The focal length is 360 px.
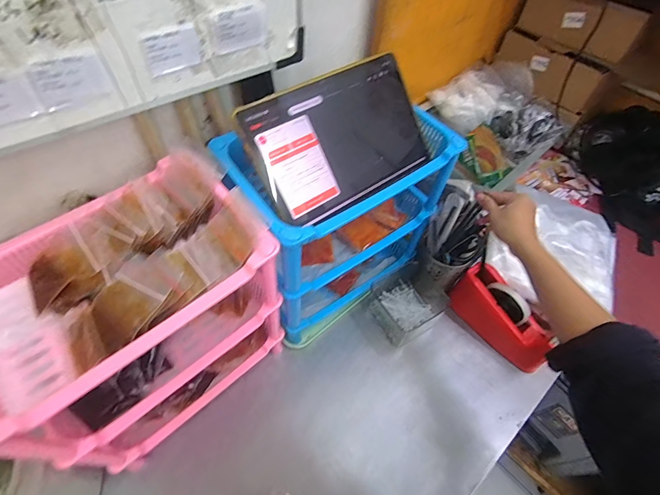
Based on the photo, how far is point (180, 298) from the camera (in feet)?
1.196

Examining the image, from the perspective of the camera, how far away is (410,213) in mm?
677

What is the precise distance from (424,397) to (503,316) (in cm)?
20.5

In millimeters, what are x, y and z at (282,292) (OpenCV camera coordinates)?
(-67, 64, 508)

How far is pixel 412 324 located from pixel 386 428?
0.194m

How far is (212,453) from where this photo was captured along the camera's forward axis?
58.8 cm

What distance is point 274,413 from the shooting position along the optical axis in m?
0.622

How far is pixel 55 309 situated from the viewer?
38.5 cm

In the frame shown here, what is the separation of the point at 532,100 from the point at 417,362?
0.756 metres

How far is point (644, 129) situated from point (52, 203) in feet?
4.180

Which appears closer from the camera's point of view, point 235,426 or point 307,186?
point 307,186

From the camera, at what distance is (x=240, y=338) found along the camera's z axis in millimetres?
496

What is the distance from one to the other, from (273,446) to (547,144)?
885 mm

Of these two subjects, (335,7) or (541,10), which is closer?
(335,7)

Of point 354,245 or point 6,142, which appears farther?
point 354,245

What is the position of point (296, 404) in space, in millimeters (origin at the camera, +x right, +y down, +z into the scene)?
(-59, 274, 627)

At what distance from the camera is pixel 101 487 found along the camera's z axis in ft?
1.762

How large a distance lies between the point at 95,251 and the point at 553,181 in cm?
99.6

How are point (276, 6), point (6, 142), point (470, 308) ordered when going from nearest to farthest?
point (6, 142), point (276, 6), point (470, 308)

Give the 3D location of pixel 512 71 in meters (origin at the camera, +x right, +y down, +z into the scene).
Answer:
(0.472, -0.455, 0.929)

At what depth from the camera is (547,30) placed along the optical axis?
0.934 m

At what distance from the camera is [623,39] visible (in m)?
0.863

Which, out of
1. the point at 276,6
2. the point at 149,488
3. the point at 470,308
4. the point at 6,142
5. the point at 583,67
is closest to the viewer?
the point at 6,142
